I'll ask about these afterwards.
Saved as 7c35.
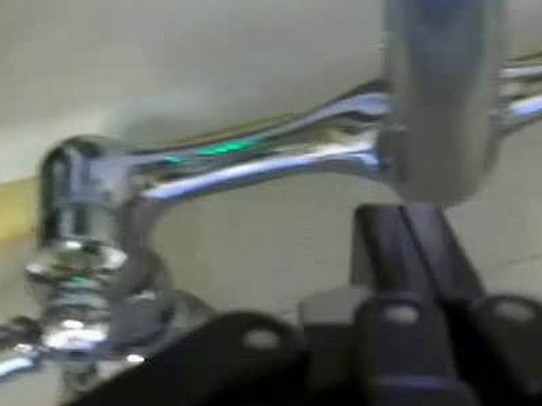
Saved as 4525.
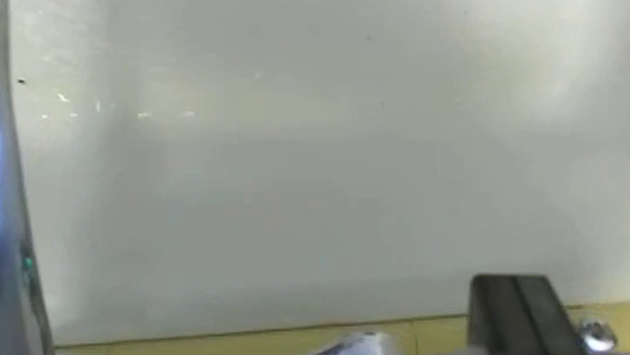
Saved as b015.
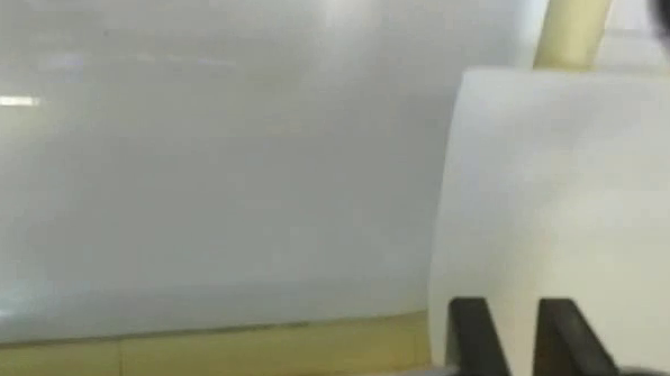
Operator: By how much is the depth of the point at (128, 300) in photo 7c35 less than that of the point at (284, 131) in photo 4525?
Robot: 298 mm
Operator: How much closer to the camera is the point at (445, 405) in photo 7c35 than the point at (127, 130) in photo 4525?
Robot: 439 mm
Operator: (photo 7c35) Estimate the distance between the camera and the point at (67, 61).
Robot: 499 mm
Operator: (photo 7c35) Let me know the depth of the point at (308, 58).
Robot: 471 mm
